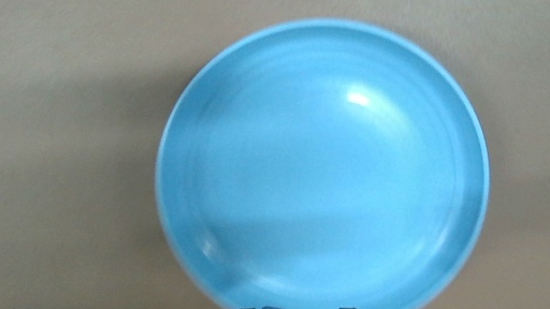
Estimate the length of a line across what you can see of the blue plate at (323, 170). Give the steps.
Actual span ≈ 19.5 cm
Edge pixels: (160, 147), (488, 194)
Span in pixels = sqrt((488 - 160)^2 + (194 - 147)^2) = 331 px
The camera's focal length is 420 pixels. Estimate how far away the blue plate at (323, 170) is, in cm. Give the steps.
Depth = focal length * actual span / span in pixels = 420 * 19.5 / 331 = 24.7 cm
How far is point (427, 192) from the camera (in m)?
0.27
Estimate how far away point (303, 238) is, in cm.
27.5
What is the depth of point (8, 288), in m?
0.29
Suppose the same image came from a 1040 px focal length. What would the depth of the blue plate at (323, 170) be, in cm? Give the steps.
Depth = focal length * actual span / span in pixels = 1040 * 19.5 / 331 = 61.3 cm
